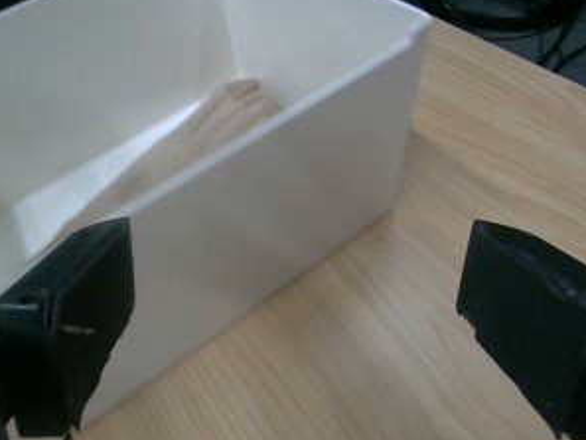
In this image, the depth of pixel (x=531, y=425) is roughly 9.4 in.
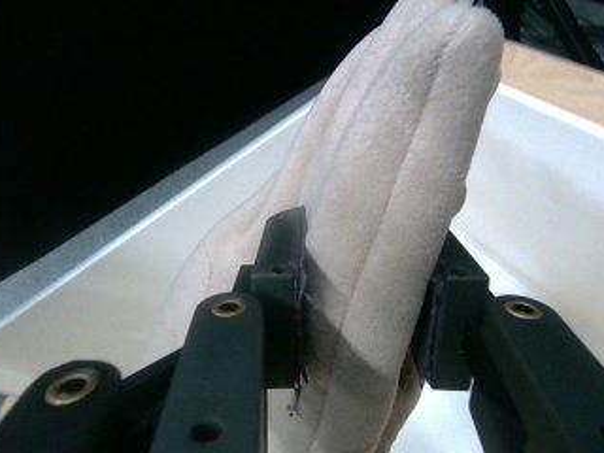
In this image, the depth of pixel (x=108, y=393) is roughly 2.2 in.
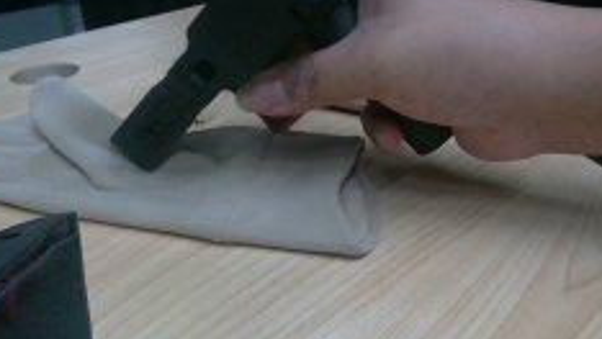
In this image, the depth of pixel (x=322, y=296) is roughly 7.8 in.
